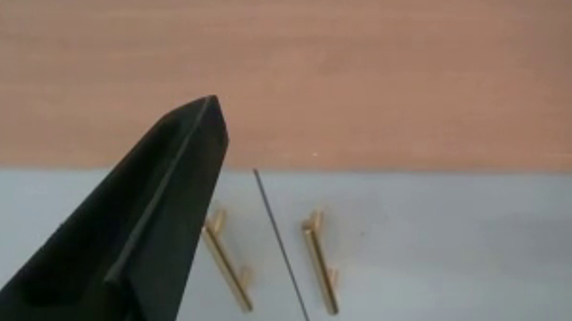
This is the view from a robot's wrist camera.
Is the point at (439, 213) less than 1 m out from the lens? yes
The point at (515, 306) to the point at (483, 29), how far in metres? I'd say 0.303 m.
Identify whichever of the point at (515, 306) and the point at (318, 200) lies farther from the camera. That's the point at (515, 306).
